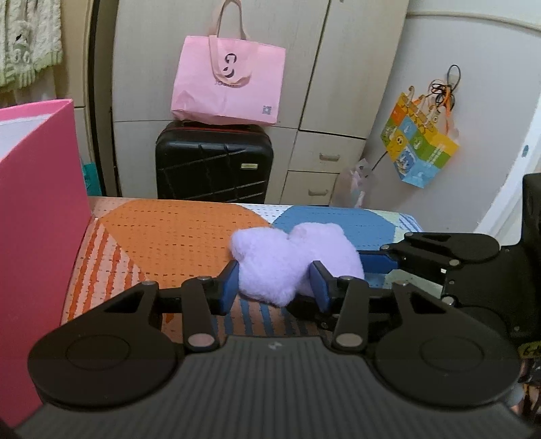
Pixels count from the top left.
How far off is the spot at (x=80, y=148) from whoever took this picture?
82.9 cm.
Depth check: which is nearer the camera, the lilac plush toy @ (x=294, y=260) or the colourful printed bag @ (x=419, y=145)?
The lilac plush toy.
What's farther from the viewpoint: the black suitcase @ (x=213, y=162) or the spot at (x=455, y=246)?
The black suitcase @ (x=213, y=162).
Please tell me whether the spot at (x=75, y=170) or the spot at (x=441, y=78) is farther from the camera.
The spot at (x=441, y=78).
